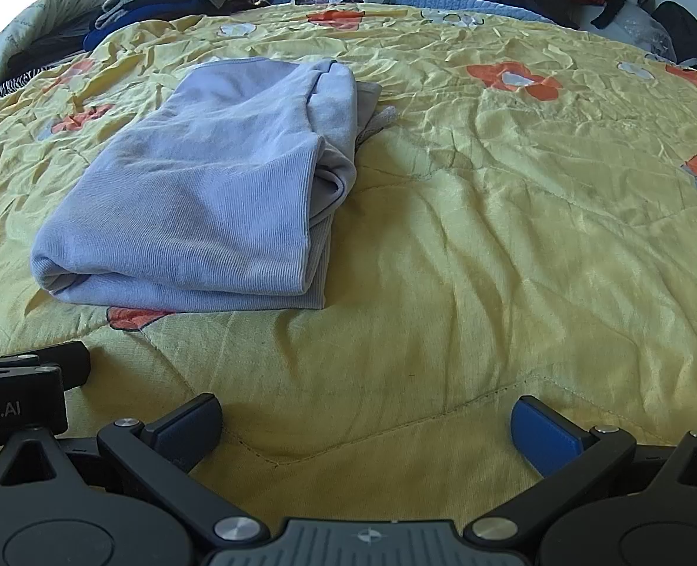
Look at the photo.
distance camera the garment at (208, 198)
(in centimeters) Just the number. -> 18.2
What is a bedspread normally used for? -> Covering a bed.
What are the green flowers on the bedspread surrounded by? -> The large flowers are orange-red, not green; the fabric around them is yellow.
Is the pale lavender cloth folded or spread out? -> Folded.
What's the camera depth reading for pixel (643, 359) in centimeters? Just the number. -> 14.3
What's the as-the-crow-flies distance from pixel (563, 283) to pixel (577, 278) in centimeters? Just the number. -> 0.9
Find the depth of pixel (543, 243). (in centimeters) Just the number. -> 19.2
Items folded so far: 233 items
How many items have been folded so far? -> 233 items have been folded so far.
